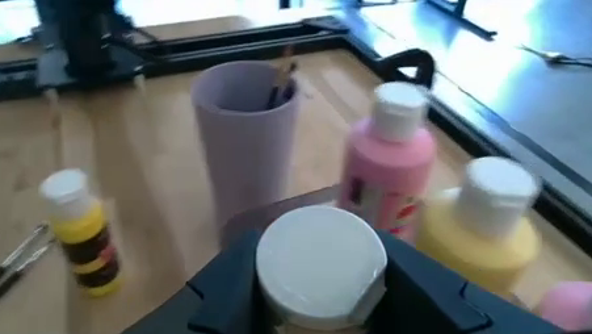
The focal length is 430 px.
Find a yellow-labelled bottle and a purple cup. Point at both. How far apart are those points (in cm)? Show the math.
Yellow-labelled bottle: at (477, 234), depth ≈ 17.4 cm
Purple cup: at (247, 130), depth ≈ 27.6 cm
Offset across the image ≈ 11.4 cm
Depth offset = 27.6 - 17.4 = 10.2 cm
Distance = sqrt(offset across the image^2 + depth offset^2) = sqrt(11.4^2 + 10.2^2) = 15.3 cm
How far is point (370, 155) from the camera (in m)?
0.22
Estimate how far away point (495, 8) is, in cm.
314.4
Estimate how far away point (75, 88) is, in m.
0.52
